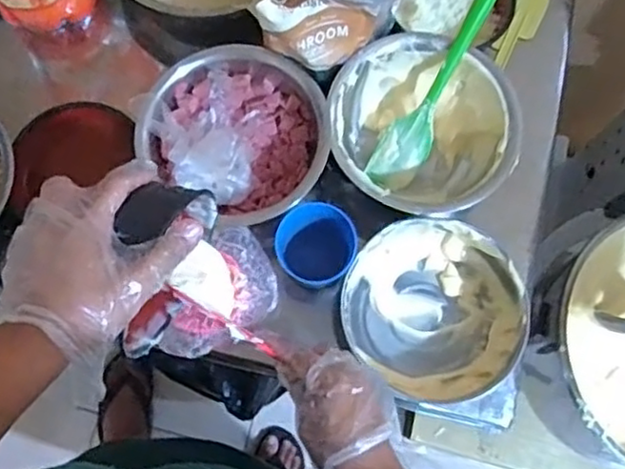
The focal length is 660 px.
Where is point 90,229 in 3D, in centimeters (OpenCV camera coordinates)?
(-15.1, -0.4, 44.6)

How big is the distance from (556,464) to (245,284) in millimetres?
926

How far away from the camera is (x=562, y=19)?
30.78 inches

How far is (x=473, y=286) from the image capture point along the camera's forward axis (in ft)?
2.329

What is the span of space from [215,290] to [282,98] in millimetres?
242

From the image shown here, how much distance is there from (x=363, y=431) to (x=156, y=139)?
14.14 inches

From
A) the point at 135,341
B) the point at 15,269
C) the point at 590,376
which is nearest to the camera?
the point at 15,269

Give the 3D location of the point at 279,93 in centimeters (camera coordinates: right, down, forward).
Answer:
(-3.6, -15.4, 71.6)

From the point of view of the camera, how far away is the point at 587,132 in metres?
1.175

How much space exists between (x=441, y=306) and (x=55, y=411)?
0.908m

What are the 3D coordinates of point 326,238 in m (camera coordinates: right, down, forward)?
(0.014, 0.004, 0.698)

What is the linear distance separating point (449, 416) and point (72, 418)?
88.6cm

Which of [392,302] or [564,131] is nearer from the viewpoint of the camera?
[392,302]

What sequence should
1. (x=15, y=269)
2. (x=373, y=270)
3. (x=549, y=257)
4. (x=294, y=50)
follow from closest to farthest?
(x=15, y=269) < (x=294, y=50) < (x=373, y=270) < (x=549, y=257)

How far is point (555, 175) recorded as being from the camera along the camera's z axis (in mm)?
1251

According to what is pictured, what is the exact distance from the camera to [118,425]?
132.7 cm

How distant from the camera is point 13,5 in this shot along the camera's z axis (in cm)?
71.1

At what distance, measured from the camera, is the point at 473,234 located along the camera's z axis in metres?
0.659

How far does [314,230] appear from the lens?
0.695m

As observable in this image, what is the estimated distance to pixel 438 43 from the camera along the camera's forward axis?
694 mm

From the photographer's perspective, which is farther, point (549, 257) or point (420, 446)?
point (420, 446)

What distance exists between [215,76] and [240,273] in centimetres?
22.7

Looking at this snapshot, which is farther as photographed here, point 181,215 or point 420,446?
point 420,446
